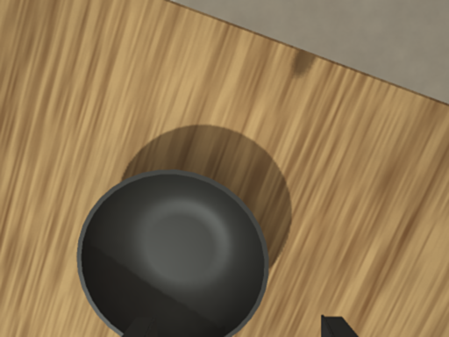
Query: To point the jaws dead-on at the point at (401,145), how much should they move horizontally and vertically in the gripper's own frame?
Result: 11.3 centimetres to the right and 5.9 centimetres up
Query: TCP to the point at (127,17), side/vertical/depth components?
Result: 7.4 centimetres to the left, 14.5 centimetres up and 12.0 centimetres forward
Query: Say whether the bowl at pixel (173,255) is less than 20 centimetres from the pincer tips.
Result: yes
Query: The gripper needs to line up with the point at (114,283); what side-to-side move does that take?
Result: 8.7 centimetres to the left
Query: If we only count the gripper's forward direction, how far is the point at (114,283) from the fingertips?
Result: 11.0 centimetres
